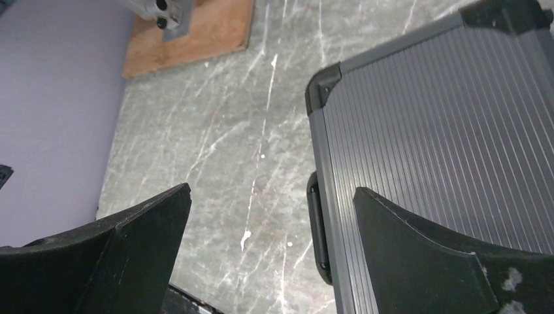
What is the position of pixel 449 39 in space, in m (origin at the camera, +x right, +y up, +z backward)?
(0.145, 0.100, -0.243)

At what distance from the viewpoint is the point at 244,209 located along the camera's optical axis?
0.462m

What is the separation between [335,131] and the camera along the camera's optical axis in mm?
287

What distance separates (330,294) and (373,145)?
21.0 centimetres

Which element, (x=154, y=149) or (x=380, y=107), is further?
(x=154, y=149)

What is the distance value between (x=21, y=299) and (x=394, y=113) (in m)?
0.263

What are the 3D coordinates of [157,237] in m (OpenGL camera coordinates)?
(-0.049, -0.032, -0.111)

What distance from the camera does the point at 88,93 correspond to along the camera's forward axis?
751 mm

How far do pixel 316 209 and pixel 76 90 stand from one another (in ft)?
2.370

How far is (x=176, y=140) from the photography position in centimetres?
59.7

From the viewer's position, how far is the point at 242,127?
1.627 feet

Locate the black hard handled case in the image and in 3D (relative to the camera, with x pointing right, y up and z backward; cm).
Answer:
[444, 131], at (13.5, 2.0, -23.3)

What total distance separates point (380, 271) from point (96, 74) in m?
0.890

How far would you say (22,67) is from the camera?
2.100 ft

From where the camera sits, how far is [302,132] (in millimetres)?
425

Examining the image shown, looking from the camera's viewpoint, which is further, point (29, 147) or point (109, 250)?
point (29, 147)

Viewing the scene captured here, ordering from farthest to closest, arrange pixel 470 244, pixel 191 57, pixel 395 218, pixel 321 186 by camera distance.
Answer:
1. pixel 191 57
2. pixel 321 186
3. pixel 395 218
4. pixel 470 244

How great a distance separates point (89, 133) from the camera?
759mm
